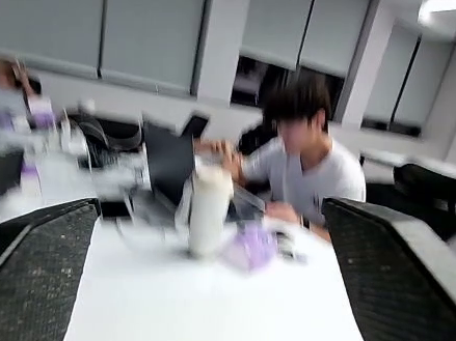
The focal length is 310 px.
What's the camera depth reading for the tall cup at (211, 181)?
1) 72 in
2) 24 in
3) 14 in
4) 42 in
2)
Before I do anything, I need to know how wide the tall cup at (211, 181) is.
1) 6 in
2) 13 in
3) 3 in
3)
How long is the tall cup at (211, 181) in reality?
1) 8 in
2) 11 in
1)
